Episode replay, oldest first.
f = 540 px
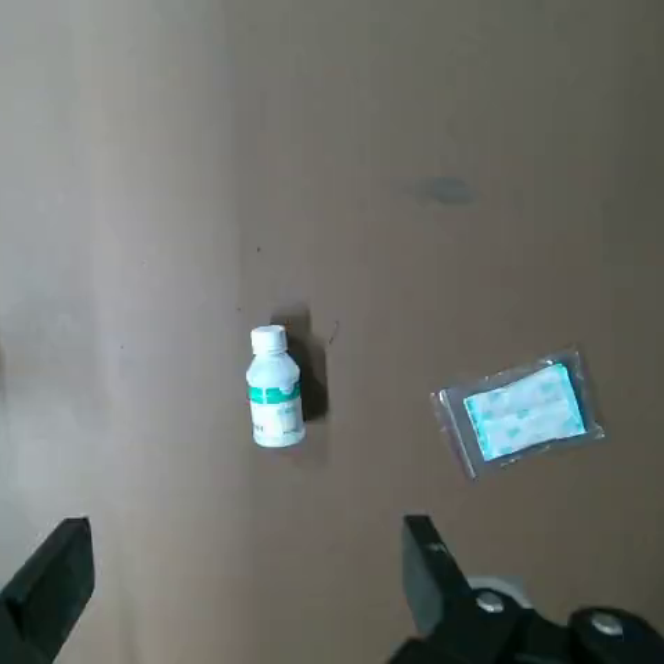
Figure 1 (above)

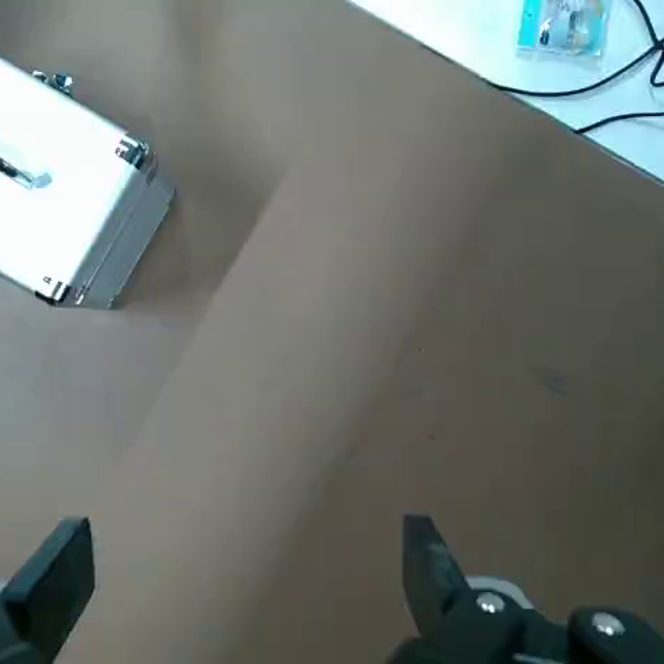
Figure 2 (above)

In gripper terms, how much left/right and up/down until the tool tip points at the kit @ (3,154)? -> 218 millimetres to the left, then 168 millimetres up
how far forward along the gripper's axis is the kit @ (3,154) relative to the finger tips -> 297 millimetres
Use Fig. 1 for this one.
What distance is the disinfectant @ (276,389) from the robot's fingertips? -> 288 millimetres
